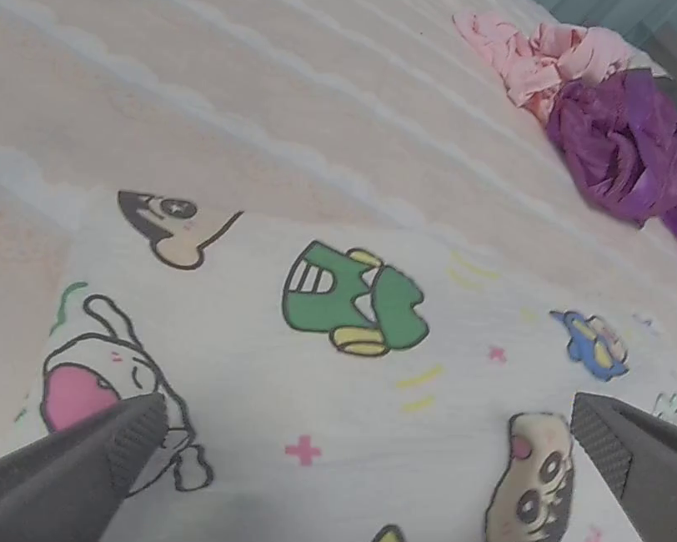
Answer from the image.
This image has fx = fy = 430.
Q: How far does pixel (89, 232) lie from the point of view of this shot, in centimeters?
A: Maybe 12.8 cm.
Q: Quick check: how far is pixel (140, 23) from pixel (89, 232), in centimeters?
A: ~12.5 cm
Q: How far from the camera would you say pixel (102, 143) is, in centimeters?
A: About 14.5 cm.
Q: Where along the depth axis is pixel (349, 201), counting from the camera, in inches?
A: Looks like 7.7 in.
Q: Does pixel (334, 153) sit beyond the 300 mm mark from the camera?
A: no
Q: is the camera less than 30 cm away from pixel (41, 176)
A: yes
